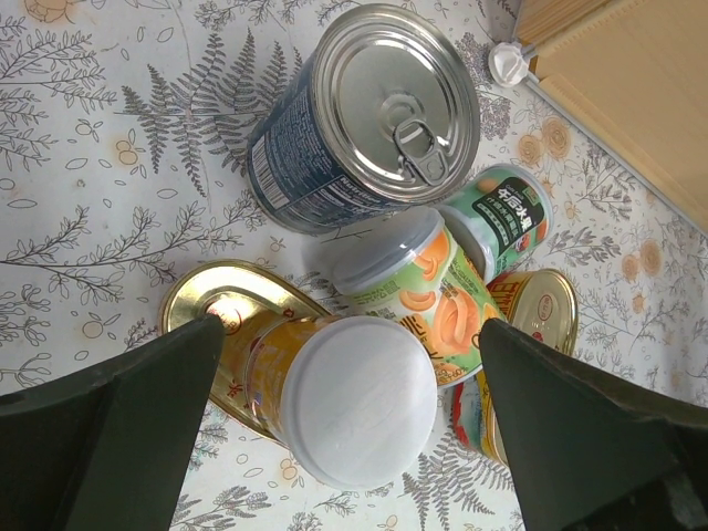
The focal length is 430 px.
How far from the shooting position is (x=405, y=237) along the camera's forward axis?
231 millimetres

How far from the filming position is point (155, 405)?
10.4 cm

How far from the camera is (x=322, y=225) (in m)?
0.242

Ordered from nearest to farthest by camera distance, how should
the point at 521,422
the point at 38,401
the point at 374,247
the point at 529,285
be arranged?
the point at 38,401, the point at 521,422, the point at 374,247, the point at 529,285

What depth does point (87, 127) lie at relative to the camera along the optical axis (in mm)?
222

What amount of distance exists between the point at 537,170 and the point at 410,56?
234 millimetres

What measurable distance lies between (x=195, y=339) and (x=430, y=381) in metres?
0.095

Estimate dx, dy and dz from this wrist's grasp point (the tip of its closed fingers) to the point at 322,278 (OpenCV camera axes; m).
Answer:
(-0.018, -0.014, 0.130)

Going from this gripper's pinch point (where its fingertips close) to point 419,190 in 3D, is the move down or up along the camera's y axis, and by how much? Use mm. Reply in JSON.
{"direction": "up", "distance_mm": 53}

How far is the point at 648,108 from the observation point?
1.170ft

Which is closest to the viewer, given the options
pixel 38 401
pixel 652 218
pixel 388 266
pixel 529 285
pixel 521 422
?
pixel 38 401

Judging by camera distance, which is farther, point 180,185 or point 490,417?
point 490,417

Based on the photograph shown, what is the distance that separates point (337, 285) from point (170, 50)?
165 millimetres

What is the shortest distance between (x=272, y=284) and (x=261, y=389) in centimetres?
5.7

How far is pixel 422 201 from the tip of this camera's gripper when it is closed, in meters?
0.071

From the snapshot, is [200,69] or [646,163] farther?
[646,163]

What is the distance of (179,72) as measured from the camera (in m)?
0.245

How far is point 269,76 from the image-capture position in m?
0.270

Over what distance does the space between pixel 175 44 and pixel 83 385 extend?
22.6 cm

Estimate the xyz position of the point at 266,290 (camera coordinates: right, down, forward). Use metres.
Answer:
(-0.046, 0.010, 0.219)

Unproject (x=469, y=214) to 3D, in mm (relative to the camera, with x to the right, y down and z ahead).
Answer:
(69, -35, 264)

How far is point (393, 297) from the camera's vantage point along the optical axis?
0.227m

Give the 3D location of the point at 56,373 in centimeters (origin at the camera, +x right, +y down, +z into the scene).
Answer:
(-14.9, 5.1, 21.1)

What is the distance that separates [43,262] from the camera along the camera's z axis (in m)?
0.210

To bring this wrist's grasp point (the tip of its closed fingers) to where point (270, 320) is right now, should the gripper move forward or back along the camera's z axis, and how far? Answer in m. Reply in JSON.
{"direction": "forward", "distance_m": 0.073}

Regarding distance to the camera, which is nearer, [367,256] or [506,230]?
[367,256]

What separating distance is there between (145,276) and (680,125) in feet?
1.418
